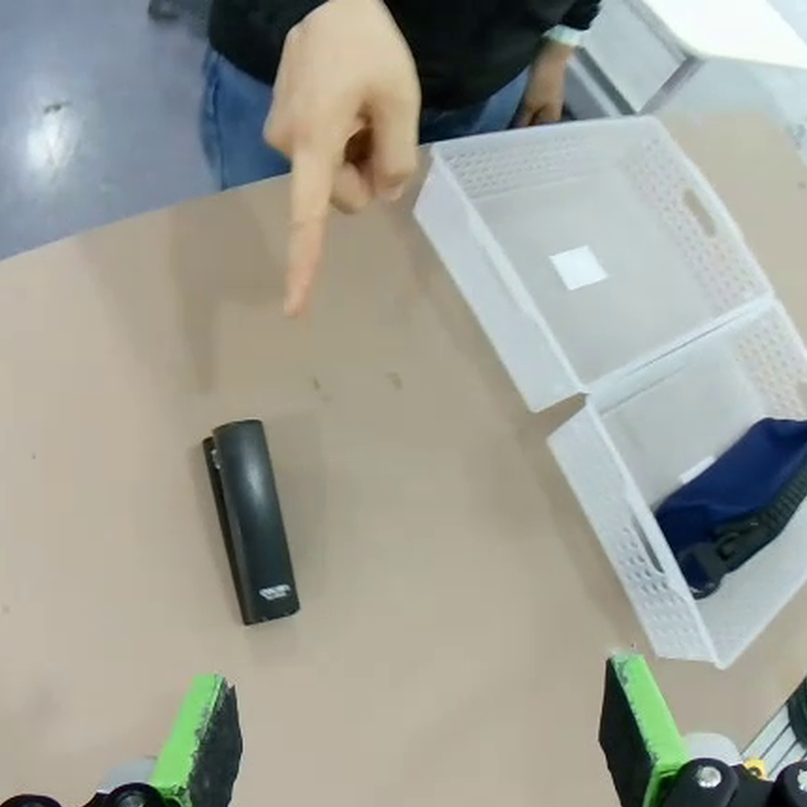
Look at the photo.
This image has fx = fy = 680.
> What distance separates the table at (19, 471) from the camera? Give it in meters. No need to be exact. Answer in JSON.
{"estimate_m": 0.37}
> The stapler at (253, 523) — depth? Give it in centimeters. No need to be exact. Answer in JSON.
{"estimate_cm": 36}
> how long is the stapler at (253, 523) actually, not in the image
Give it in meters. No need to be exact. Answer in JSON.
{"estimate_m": 0.11}
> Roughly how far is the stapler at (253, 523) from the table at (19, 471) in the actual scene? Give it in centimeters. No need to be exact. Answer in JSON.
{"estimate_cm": 15}
